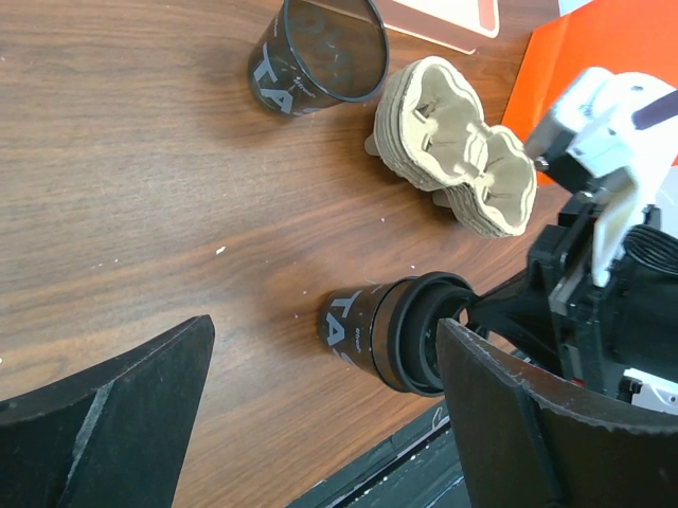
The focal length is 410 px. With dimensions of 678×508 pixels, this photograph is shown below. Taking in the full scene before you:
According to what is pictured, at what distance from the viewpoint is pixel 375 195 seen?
0.421 m

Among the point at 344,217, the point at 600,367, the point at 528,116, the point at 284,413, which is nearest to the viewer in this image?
the point at 600,367

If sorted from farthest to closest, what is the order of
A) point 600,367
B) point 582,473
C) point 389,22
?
1. point 389,22
2. point 600,367
3. point 582,473

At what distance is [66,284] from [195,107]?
15.6cm

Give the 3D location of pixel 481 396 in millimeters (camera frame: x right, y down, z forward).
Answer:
(34, 35, 102)

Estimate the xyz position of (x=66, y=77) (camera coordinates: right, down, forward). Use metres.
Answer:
(-0.182, -0.117, 0.265)

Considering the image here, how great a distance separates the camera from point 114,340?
0.915ft

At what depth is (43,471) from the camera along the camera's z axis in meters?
0.064

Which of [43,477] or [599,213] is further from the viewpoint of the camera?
[599,213]

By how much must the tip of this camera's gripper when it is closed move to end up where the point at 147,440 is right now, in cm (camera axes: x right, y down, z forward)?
(-4.0, 2.0, -5.0)

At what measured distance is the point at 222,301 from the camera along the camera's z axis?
1.065ft

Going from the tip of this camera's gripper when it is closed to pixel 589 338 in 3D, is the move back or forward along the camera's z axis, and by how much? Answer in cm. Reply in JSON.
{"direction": "forward", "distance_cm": 3.3}

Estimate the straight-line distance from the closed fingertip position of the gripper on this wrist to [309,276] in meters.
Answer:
0.226

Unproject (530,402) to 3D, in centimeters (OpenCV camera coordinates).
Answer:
(3.5, 2.8, 7.8)

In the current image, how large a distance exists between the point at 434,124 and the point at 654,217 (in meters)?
0.270

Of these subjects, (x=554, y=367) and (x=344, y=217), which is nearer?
(x=554, y=367)

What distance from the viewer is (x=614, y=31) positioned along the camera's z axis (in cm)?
48.4

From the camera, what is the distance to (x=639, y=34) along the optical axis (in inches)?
17.98

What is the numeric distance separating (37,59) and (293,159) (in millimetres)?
187

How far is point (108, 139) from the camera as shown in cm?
27.9

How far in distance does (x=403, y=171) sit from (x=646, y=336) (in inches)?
9.64

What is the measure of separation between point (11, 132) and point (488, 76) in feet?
1.703

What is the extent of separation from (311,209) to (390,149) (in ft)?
0.285

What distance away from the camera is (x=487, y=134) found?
0.420m

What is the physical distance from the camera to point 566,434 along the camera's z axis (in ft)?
0.213

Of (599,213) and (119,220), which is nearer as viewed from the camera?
(599,213)

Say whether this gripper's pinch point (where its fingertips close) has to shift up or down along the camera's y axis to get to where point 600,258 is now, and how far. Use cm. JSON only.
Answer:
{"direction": "up", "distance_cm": 2.4}
